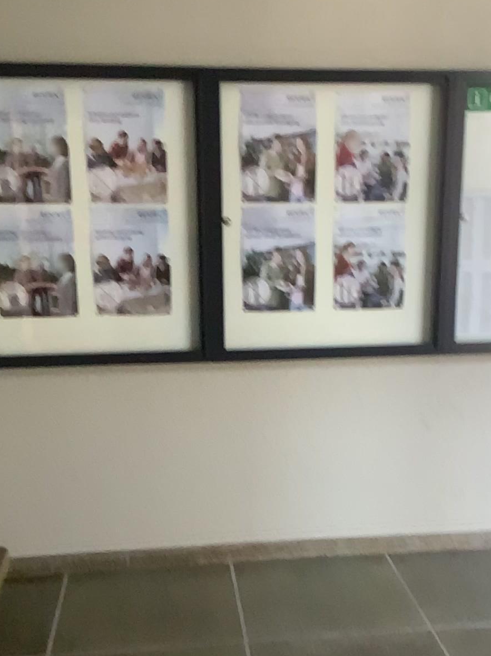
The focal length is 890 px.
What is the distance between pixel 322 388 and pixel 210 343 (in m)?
0.51

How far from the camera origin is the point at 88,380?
3.56 metres

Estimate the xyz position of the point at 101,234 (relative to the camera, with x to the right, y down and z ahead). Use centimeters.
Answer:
(-55, -36, 346)

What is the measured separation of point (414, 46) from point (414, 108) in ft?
0.78

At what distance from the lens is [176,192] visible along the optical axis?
3.46 metres

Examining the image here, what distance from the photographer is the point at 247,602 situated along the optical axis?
11.0ft

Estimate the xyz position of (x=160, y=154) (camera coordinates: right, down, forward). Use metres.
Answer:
(-0.33, -0.66, 3.43)

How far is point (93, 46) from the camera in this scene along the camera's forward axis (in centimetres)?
336

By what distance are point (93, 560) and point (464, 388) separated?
171 centimetres

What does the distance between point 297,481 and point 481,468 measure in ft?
2.66

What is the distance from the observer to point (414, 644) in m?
3.02

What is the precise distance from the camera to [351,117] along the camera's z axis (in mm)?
3486

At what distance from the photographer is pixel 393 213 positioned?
3.57 meters

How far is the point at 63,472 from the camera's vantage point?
11.9 feet

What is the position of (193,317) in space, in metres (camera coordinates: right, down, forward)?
(-0.21, -0.04, 3.56)

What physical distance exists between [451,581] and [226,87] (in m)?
2.13

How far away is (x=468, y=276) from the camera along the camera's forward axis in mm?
3644
